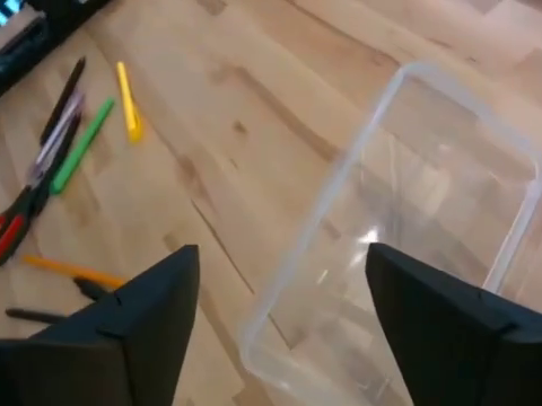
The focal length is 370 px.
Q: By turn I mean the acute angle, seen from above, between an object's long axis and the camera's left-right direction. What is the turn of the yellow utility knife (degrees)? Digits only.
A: 70
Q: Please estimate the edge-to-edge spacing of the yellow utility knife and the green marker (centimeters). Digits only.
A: 1.5
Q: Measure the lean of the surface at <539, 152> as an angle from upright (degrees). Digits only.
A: 90
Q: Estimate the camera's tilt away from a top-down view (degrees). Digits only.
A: 29
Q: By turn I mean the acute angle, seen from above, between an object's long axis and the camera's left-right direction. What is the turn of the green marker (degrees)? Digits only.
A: 65
